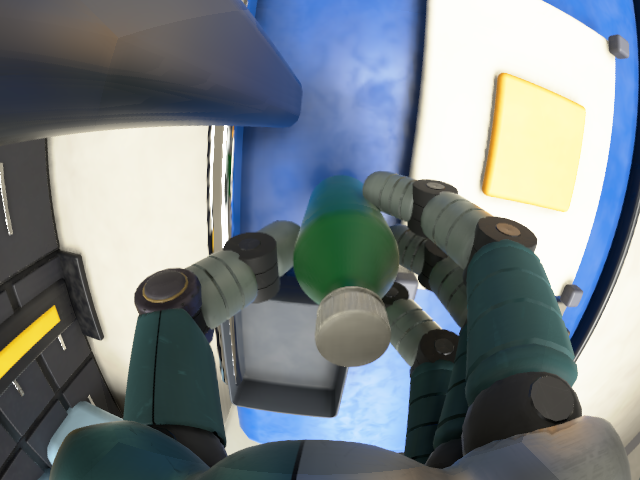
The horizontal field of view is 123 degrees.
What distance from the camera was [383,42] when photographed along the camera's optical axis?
0.242m

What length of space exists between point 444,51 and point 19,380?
6.066 ft

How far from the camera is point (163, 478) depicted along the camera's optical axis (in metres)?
0.039

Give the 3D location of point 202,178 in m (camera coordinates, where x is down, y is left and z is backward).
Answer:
(-0.230, 0.439, -1.041)

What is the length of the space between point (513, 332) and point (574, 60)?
33.9 cm

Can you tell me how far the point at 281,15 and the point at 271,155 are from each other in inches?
5.78

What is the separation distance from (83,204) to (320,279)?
4.888ft

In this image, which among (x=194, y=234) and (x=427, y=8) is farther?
(x=194, y=234)

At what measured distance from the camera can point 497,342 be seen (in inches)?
2.46

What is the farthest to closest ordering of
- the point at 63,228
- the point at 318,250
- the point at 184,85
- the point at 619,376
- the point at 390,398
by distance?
the point at 619,376 → the point at 63,228 → the point at 390,398 → the point at 318,250 → the point at 184,85

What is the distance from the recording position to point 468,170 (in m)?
0.249

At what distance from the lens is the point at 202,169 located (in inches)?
40.51

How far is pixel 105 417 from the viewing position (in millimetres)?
1197

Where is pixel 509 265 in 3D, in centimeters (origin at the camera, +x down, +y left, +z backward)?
(0.8, -6.2, -8.4)

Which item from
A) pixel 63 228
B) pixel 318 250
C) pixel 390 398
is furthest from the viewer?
pixel 63 228

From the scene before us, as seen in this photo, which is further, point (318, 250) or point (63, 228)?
point (63, 228)

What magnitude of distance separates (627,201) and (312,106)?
0.487m

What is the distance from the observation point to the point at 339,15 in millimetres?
233

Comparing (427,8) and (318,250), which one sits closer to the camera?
(318,250)

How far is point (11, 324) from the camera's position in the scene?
78.2 cm

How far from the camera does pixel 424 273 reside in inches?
6.81

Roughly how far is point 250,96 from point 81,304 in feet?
5.801

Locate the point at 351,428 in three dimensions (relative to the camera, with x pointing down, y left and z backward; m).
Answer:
(0.320, -0.053, -0.436)
